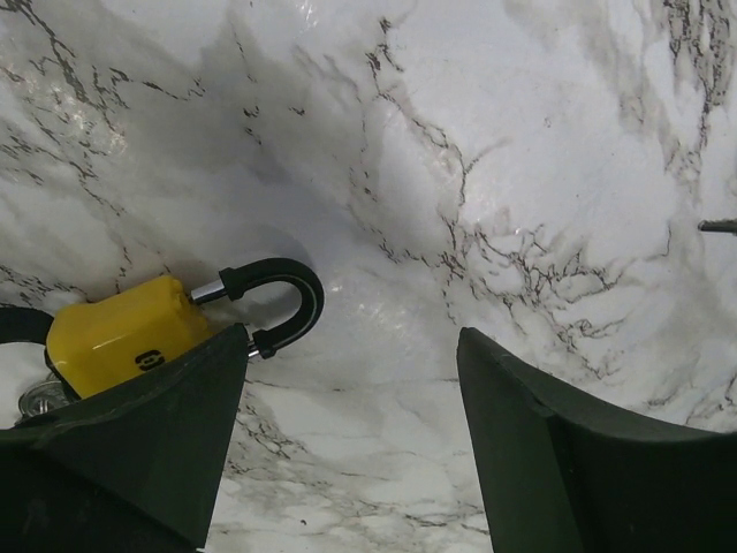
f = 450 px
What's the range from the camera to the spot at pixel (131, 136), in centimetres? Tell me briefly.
12.7 cm, roughly.
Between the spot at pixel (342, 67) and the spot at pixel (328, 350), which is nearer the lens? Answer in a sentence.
The spot at pixel (342, 67) is closer to the camera.
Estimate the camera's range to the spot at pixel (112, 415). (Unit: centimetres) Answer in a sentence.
It's roughly 7.6 cm from the lens.
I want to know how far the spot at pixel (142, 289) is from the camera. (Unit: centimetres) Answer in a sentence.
The spot at pixel (142, 289) sits about 13.7 cm away.
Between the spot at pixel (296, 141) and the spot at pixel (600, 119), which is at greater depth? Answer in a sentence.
It's the spot at pixel (600, 119).
